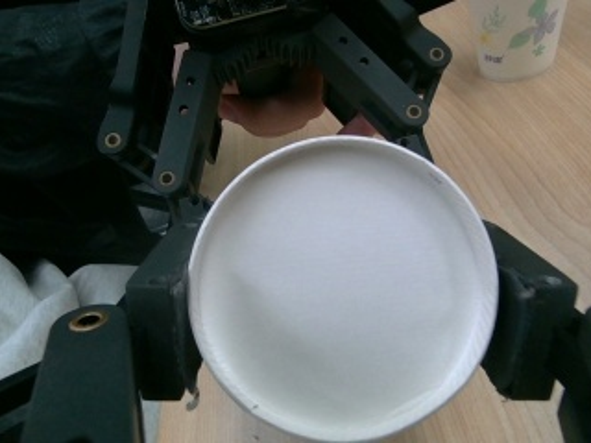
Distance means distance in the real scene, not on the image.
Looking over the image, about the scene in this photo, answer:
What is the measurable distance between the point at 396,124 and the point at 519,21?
0.206m

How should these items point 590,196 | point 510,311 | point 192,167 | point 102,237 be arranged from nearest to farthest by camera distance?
point 510,311, point 192,167, point 590,196, point 102,237

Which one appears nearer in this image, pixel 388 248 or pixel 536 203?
pixel 388 248

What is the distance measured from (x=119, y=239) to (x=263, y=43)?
1.011 ft

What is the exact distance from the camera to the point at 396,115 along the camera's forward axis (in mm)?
130

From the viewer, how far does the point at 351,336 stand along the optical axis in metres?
0.074

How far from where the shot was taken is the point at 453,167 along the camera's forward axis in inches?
10.73

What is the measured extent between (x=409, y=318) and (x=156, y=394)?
0.156ft

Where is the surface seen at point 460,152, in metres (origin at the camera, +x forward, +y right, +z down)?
(0.279, 0.116, -0.048)

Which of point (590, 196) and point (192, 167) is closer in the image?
point (192, 167)

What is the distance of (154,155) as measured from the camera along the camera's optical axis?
0.136 meters

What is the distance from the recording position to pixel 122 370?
0.185ft

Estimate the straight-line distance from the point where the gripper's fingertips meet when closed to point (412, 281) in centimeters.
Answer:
4.0

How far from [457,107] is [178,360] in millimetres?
302

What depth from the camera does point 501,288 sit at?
75mm

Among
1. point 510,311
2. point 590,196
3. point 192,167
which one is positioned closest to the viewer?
point 510,311

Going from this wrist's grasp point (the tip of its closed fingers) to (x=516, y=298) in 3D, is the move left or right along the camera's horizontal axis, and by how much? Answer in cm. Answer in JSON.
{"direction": "right", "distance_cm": 2.9}

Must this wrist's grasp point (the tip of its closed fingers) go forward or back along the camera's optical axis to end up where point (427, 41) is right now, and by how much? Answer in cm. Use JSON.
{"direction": "forward", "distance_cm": 2.1}

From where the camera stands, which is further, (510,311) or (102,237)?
(102,237)

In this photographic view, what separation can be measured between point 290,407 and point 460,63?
13.83 inches

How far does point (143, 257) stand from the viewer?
39.5 centimetres

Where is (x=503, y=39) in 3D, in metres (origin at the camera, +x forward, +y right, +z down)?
(0.281, 0.147, -0.129)

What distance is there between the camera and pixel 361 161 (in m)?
0.077

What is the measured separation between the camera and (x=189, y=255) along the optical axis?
79 millimetres

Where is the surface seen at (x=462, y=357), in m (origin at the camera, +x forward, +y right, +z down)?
(0.072, 0.030, 0.025)

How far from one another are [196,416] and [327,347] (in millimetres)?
188

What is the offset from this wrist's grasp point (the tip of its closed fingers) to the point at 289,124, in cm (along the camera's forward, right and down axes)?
(6.8, -1.3, -5.0)
